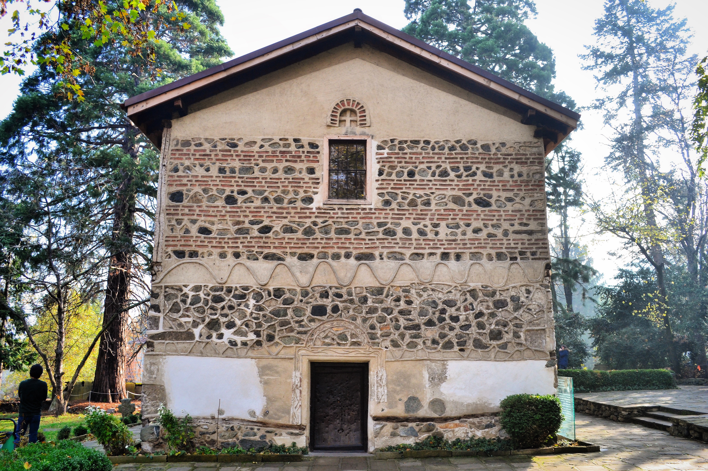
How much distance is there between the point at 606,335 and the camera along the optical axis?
21.3 m

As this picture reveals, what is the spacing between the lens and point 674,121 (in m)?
25.1

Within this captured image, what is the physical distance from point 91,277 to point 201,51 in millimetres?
9593

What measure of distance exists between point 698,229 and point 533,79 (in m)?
12.3

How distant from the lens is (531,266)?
831 centimetres

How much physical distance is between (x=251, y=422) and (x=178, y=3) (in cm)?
1672

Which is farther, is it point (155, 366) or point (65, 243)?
point (65, 243)

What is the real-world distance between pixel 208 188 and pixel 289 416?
4017mm

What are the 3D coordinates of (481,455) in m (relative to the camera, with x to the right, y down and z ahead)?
(1.99, 3.44, 7.62)

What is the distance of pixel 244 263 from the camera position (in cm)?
815

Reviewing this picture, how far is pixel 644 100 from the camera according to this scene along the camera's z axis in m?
26.2

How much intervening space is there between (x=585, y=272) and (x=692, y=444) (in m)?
13.0

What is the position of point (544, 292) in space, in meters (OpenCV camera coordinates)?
(3.23, 0.96, 8.26)

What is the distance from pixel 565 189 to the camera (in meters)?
19.4

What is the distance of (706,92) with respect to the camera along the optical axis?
7.76m

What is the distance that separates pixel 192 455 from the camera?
746 centimetres

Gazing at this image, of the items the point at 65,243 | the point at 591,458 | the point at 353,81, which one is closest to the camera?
the point at 591,458

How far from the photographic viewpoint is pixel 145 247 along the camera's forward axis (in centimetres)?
1480

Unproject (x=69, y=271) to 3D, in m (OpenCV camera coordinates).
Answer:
(-8.01, 1.01, 13.75)

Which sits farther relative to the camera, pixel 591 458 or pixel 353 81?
pixel 353 81

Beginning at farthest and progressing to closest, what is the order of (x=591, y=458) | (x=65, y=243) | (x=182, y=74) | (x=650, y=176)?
(x=650, y=176), (x=182, y=74), (x=65, y=243), (x=591, y=458)

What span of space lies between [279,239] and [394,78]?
3.58m

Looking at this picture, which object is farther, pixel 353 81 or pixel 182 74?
pixel 182 74
